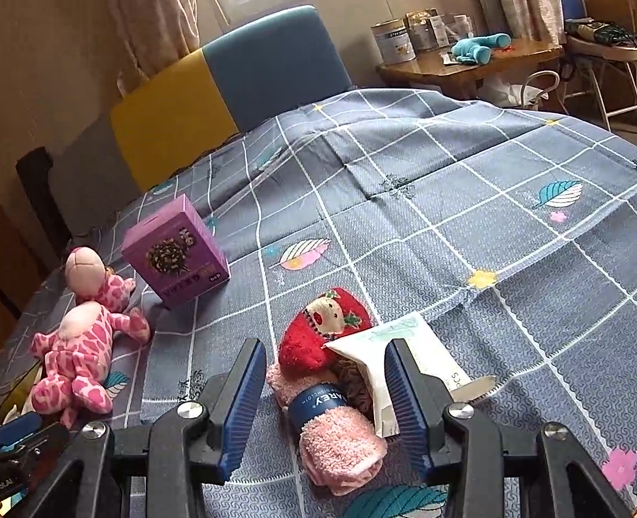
<question>Report the depth value at the white packet at x=433, y=359. [mm] Tell me briefly.</question>
<answer>It's roughly 218mm from the lens.</answer>
<question>Please identify which of the point at x=417, y=315 and the point at x=378, y=60 is nearest the camera. Tell me briefly.</question>
<answer>The point at x=417, y=315 is nearer the lens.</answer>
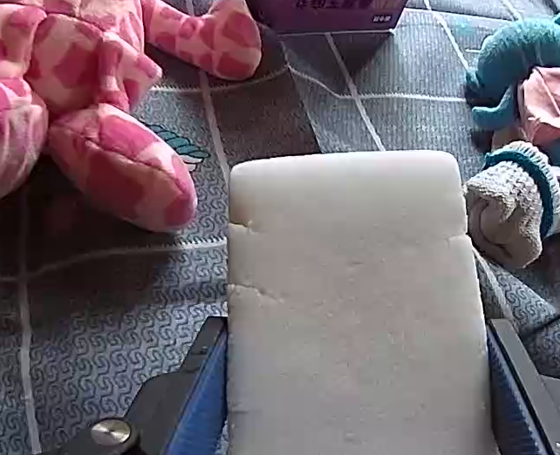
<question>Report the depth value at the point at x=367, y=412. [mm] Tell me briefly.</question>
<answer>It's roughly 103mm from the lens.</answer>
<question>Please identify which of the pink plush toy at x=47, y=68 and the white foam block at x=361, y=364 is nearest the camera. Tell me briefly.</question>
<answer>The white foam block is nearer the lens.</answer>
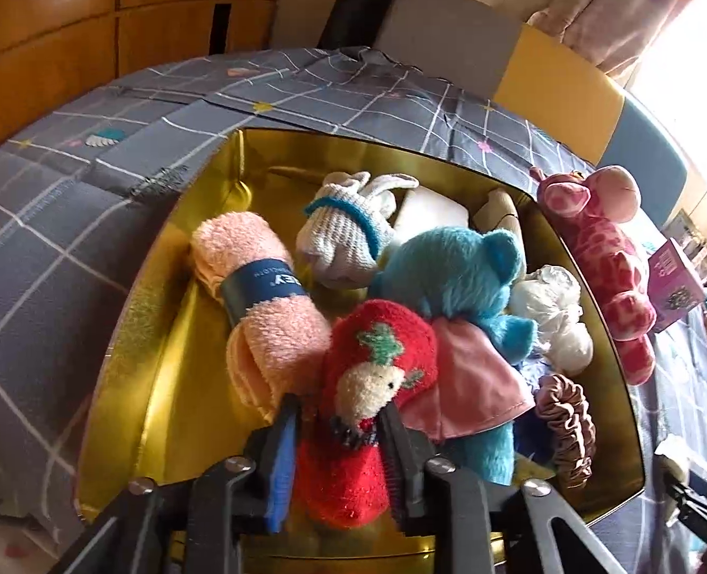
<question>Report the depth value at the gold tray at x=139, y=372. [mm] Tell me briefly.</question>
<answer>It's roughly 117mm from the lens.</answer>
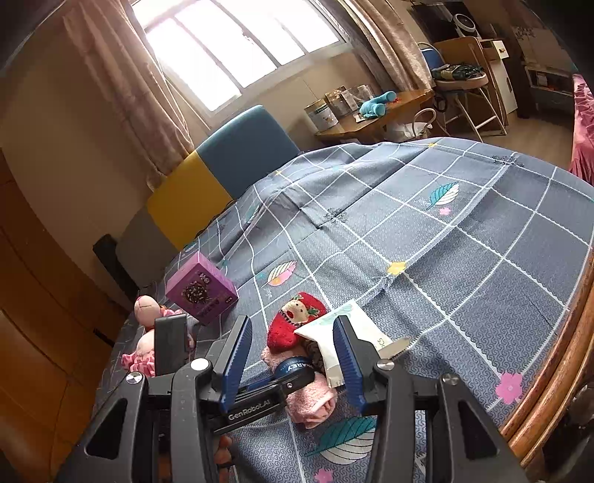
<question>Report the depth value at the packet at x=367, y=328. [mm] Tell me briefly.</question>
<answer>It's roughly 221mm from the lens.</answer>
